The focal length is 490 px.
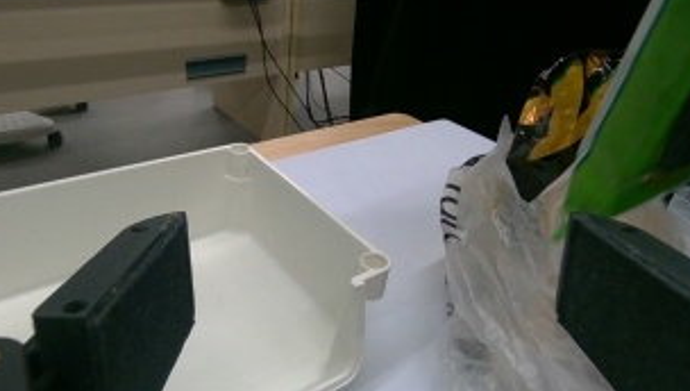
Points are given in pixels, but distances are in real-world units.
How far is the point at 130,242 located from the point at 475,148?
61.3cm

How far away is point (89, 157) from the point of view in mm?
1733

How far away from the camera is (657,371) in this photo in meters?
0.075

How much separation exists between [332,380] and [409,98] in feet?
4.800

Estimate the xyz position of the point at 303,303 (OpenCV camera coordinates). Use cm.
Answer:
(-3.2, 8.1, 36.8)

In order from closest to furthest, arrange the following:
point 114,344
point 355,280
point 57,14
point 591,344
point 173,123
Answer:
point 114,344
point 591,344
point 355,280
point 57,14
point 173,123

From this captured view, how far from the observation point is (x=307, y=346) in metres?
0.334

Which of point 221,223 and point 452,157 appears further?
point 452,157

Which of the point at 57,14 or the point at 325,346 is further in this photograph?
the point at 57,14

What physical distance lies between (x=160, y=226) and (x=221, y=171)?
0.328 meters

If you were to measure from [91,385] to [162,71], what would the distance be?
1573mm

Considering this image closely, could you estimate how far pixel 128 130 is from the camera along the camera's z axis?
193.8cm

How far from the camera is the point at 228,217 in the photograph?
429 millimetres

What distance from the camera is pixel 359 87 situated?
162.3 cm

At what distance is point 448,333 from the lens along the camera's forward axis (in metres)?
0.321

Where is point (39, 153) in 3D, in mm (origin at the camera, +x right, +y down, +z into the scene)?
(-1092, -151, 1715)

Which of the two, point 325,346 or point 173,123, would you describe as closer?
point 325,346

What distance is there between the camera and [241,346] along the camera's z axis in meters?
0.327

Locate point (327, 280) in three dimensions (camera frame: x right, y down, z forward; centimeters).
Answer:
(-1.2, 6.1, 34.9)

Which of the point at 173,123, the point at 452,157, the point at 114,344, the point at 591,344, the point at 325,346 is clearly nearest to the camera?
the point at 114,344

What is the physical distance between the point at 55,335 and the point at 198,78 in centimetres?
162.0

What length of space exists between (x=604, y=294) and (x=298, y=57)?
174.9cm

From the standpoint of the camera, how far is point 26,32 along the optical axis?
122.0cm
